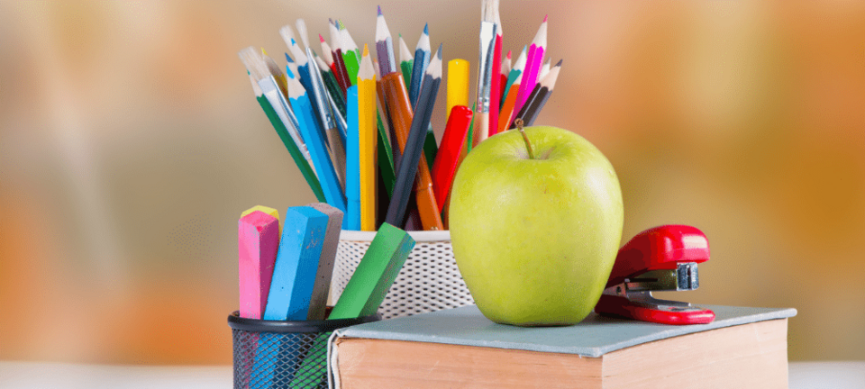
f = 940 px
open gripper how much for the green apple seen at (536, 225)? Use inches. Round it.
~3 inches
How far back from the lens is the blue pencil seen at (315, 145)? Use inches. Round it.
~16 inches
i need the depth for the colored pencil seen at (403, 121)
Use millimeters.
~404 millimeters
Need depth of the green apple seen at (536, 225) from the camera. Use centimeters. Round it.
~32 centimeters
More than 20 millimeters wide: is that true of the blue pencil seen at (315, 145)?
no
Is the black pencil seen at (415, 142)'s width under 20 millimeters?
yes
